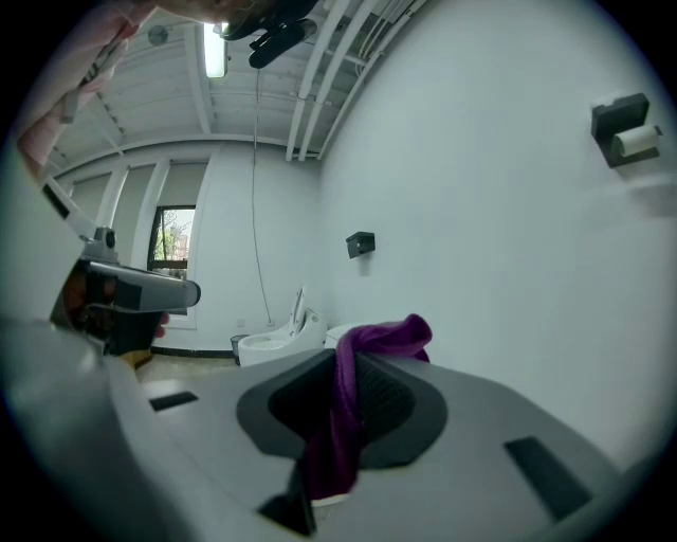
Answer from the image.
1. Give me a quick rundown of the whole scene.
It's a wrist or hand-held gripper view of a white-walled restroom, with a purple cloth at the gripper in the foreground. A toilet with its lid up sits near the back wall beside a small dark bin, and paper holders are mounted on the right wall. There are windows on the left and exposed pipes along the ceiling.
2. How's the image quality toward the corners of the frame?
The corners are black because of the round fisheye view, and the picture is strongly distorted near the edges.
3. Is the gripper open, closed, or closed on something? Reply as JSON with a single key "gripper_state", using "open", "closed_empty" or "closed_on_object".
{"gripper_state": "closed_on_object"}
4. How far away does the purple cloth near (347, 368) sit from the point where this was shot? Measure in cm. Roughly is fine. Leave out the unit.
9
